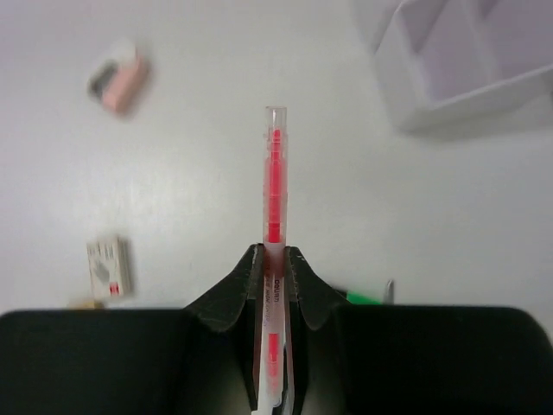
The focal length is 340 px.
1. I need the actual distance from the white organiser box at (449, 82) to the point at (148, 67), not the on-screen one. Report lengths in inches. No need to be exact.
11 in
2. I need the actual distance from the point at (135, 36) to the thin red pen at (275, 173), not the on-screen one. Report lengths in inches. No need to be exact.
11 in
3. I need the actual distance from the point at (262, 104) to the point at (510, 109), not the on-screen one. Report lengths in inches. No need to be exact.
9 in
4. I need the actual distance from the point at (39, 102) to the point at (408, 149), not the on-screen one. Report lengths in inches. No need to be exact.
14 in
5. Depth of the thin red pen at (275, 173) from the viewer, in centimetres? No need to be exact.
13 cm
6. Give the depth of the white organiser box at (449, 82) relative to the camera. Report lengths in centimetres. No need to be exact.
32 cm
